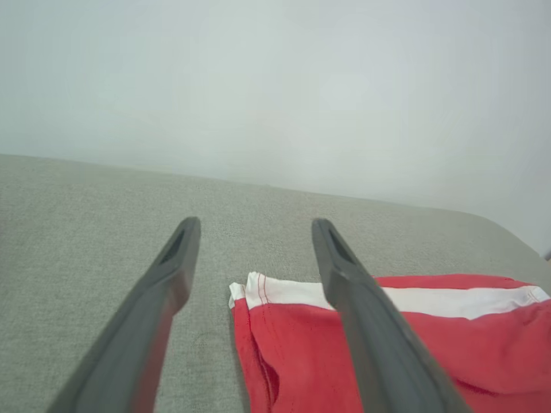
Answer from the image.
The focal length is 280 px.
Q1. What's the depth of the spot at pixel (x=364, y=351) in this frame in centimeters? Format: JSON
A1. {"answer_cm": 6.7}

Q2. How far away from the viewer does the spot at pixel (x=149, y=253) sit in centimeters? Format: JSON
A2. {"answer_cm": 24.7}

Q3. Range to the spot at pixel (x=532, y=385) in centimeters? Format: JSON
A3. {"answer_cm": 22.2}

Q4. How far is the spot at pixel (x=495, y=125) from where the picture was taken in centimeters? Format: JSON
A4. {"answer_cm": 73.4}

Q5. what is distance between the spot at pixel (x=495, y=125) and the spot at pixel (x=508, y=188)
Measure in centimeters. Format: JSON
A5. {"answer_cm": 25.0}

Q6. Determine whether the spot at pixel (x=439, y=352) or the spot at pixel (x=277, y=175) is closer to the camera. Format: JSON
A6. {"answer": "spot at pixel (x=439, y=352)"}

